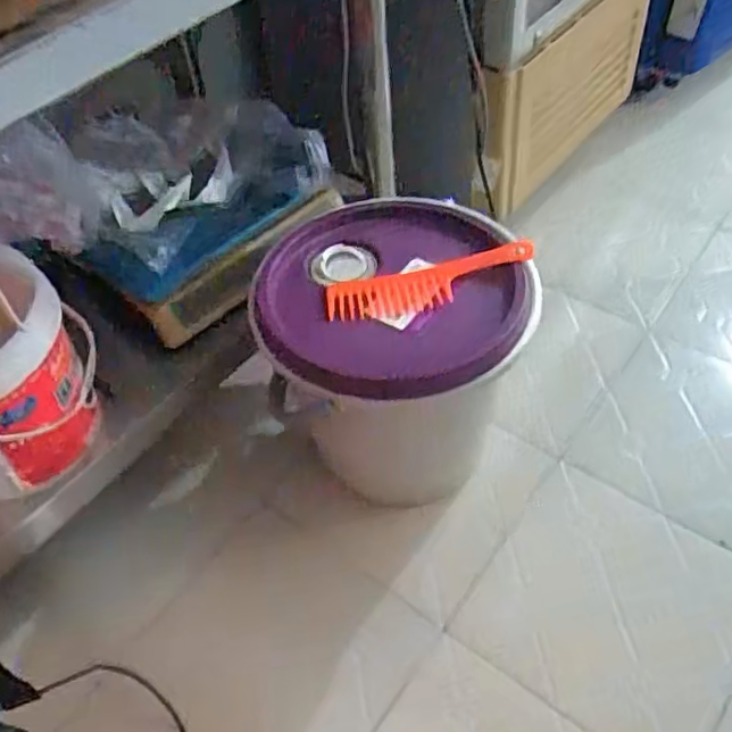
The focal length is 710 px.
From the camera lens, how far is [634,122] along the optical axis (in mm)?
1405

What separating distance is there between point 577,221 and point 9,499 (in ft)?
3.222

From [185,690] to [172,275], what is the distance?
517 millimetres

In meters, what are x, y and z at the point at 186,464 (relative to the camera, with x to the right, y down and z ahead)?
(-0.245, 0.134, 0.977)

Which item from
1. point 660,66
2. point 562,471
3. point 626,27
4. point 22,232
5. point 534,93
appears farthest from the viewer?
point 660,66

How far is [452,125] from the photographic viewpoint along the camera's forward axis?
1.134 meters

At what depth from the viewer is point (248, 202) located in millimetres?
954

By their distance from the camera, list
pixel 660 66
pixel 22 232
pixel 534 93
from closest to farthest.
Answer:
pixel 22 232
pixel 534 93
pixel 660 66

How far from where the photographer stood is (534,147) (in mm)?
1180

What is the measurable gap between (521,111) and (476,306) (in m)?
0.450

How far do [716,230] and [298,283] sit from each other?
2.569 feet

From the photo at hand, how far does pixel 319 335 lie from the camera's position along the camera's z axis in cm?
76.8

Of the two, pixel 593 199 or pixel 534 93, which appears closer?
pixel 534 93

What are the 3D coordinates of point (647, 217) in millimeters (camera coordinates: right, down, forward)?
(486, -256, 1235)

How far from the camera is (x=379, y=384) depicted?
717mm

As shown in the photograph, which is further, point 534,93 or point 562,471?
point 534,93

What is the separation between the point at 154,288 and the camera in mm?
925

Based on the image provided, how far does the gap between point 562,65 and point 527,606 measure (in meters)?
0.818

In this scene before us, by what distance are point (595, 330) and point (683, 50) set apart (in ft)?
2.285

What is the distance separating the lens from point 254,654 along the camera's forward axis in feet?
2.980

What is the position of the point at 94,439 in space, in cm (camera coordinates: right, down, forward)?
(-31.2, 8.4, 82.3)

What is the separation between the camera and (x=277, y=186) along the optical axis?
956 millimetres
